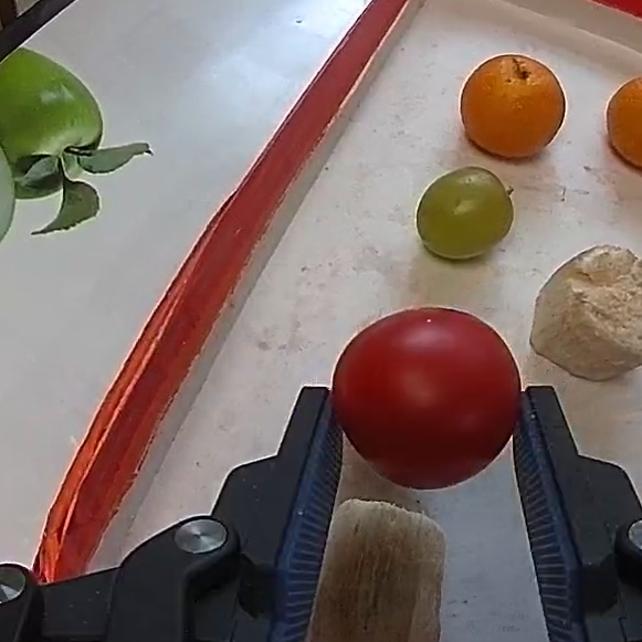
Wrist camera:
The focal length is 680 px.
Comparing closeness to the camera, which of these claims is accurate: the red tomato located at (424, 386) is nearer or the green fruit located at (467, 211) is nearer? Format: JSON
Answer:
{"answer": "the red tomato is nearer"}
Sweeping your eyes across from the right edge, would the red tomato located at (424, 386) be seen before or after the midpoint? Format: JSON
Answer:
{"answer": "before"}
